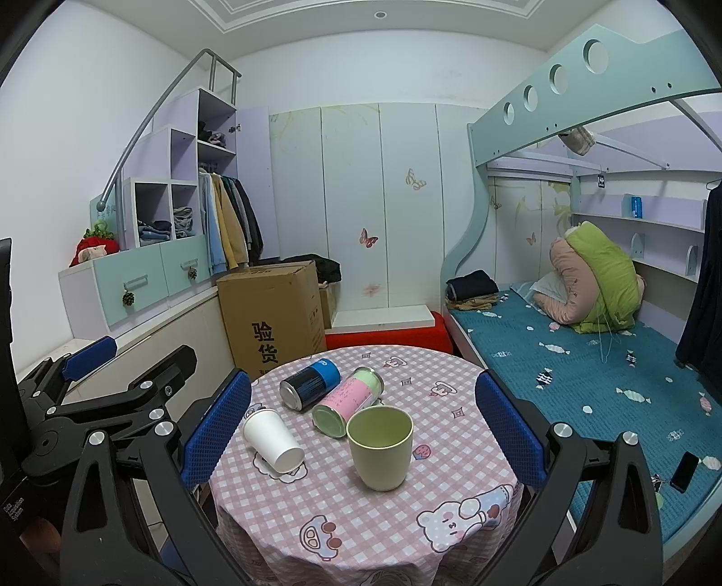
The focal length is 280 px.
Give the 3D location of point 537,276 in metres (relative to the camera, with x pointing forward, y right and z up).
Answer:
(1.825, 1.354, 0.125)

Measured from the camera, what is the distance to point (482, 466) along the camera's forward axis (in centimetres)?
31.0

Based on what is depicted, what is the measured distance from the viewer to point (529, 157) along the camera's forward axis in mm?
1255

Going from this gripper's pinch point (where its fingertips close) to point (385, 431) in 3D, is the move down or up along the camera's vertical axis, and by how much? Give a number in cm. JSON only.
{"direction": "down", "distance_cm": 14.6}

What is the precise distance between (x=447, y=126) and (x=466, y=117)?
0.177 metres

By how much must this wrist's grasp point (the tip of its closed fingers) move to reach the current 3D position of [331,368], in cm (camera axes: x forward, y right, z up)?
(40.4, -5.8, -11.0)

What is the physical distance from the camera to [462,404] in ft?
1.505

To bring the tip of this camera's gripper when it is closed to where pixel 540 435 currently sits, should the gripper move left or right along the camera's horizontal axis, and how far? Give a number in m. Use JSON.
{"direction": "right", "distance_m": 0.056}

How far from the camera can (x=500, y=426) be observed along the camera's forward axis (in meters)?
0.089

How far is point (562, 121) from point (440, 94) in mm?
1219

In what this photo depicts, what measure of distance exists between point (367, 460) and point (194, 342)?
3.470 feet

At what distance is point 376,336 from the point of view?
1.617 m

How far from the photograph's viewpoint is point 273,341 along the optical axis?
1.283 m

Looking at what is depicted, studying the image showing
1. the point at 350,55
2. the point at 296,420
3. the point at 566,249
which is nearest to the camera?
the point at 296,420

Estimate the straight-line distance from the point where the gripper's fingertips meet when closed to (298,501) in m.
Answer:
0.298

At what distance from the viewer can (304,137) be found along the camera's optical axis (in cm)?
167.2

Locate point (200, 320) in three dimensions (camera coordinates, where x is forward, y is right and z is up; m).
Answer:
(1.101, -0.719, -0.121)

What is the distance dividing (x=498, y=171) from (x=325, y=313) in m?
1.517

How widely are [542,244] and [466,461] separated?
1981 mm

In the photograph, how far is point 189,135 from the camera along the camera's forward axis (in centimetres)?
110.6

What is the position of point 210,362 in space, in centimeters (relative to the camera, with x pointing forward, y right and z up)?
(113.7, -70.1, -32.3)

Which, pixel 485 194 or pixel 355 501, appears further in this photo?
pixel 485 194

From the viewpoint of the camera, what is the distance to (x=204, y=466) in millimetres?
68

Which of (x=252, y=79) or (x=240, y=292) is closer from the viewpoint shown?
(x=240, y=292)

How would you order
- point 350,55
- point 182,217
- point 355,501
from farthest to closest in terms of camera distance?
point 350,55 > point 182,217 > point 355,501

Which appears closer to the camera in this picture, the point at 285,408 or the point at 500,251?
the point at 285,408

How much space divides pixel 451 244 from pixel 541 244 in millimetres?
738
